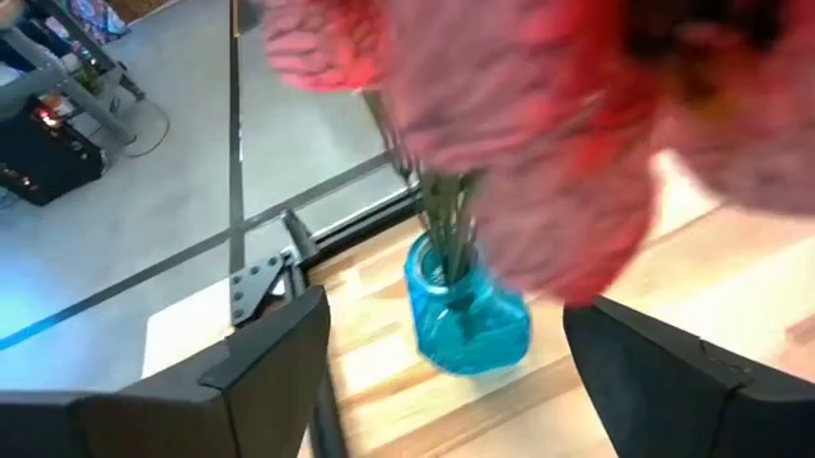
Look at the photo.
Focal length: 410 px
> In order to align with the teal vase, should the arm translate left or right?
Right, I think.
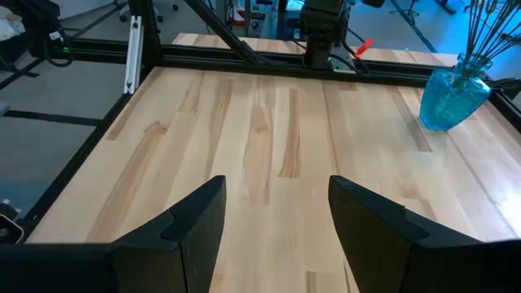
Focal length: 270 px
> In order to align with the teal vase, should the arm translate left or right?
Right, I think.
